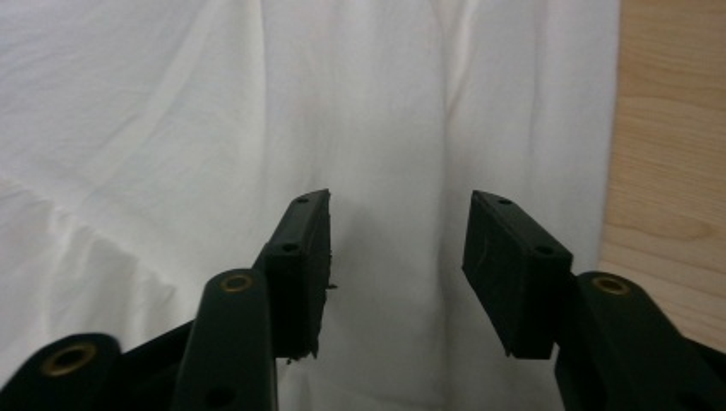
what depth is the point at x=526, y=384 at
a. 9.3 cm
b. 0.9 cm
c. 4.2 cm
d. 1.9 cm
a. 9.3 cm
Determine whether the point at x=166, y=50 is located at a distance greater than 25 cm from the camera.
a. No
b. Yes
a. No
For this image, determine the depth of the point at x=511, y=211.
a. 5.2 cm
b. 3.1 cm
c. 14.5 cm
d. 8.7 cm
d. 8.7 cm
